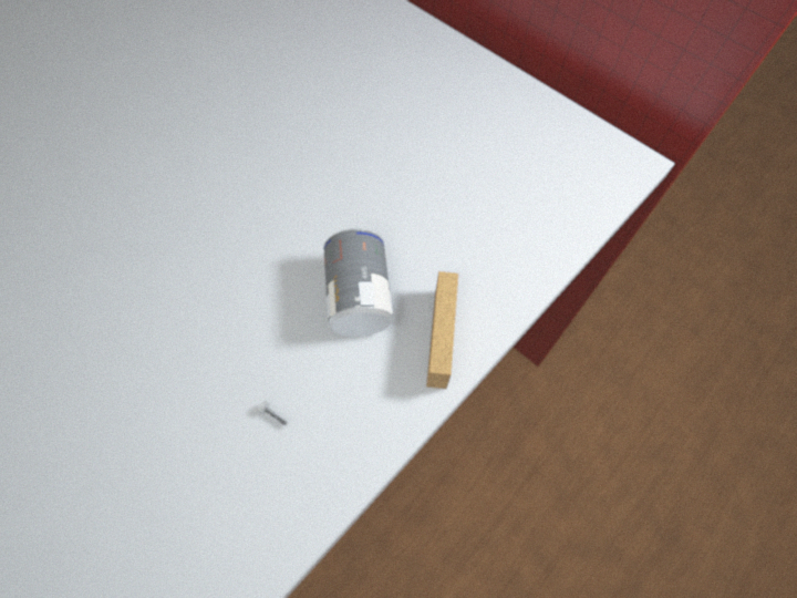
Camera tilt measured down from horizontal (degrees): 63 deg
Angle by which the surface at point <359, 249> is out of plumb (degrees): 81 deg
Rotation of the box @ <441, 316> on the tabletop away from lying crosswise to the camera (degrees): 83 deg
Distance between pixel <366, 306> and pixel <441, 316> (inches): 3.3in
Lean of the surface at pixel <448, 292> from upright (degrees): 90 deg
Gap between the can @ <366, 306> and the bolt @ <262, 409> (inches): 4.2in
